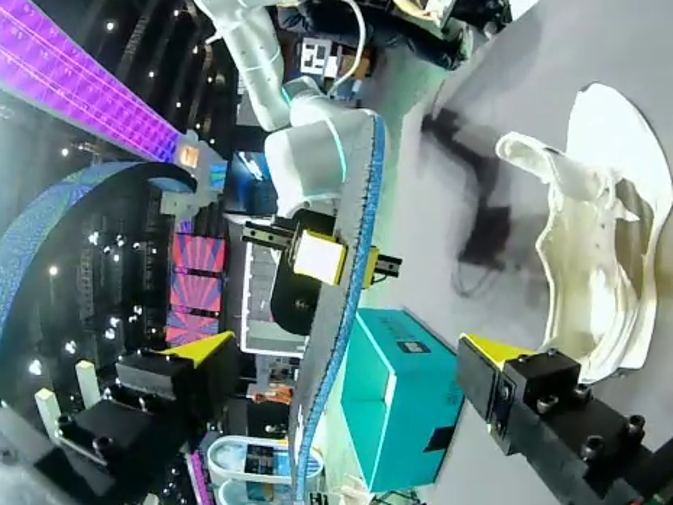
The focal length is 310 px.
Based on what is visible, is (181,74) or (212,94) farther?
(212,94)

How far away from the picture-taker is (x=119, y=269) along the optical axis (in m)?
4.798

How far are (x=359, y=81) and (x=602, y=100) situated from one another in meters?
5.999

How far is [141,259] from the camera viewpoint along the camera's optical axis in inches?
214.21

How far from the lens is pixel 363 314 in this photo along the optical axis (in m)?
0.751

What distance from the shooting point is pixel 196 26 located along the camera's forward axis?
4.732 metres

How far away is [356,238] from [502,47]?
535 millimetres

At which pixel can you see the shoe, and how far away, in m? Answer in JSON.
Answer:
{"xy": [598, 232], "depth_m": 0.163}

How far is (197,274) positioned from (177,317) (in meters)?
1.105

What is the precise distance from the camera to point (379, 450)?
17.63 inches

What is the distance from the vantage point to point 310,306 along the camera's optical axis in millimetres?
273

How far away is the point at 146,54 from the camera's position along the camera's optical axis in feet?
12.643

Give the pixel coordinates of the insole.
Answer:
[355, 227]

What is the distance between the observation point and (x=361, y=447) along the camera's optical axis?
0.620 metres

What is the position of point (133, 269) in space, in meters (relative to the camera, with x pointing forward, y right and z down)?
(5.228, -4.113, 0.425)

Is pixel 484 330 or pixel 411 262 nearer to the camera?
pixel 484 330

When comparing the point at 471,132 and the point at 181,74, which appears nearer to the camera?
the point at 471,132

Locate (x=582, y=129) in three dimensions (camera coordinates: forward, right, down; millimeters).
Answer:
(240, 274, -134)

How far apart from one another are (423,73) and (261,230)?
3.025 m
